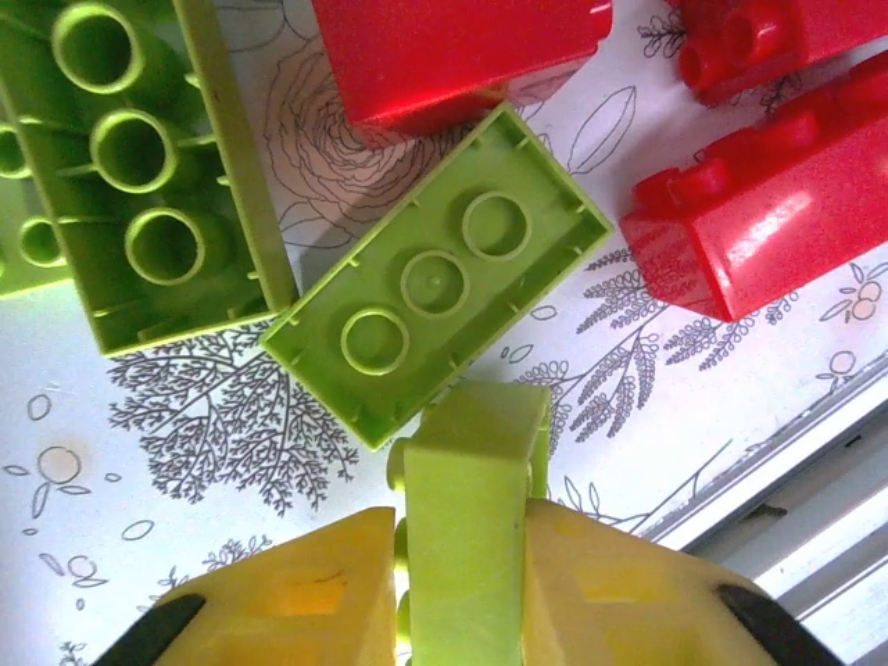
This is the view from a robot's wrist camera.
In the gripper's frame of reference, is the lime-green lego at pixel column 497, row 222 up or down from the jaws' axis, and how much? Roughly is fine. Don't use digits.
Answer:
up: five centimetres
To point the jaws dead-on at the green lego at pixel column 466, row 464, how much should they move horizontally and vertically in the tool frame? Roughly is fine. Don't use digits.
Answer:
right: zero centimetres, up: two centimetres
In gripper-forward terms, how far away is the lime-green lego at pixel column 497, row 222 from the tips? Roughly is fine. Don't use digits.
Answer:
three centimetres
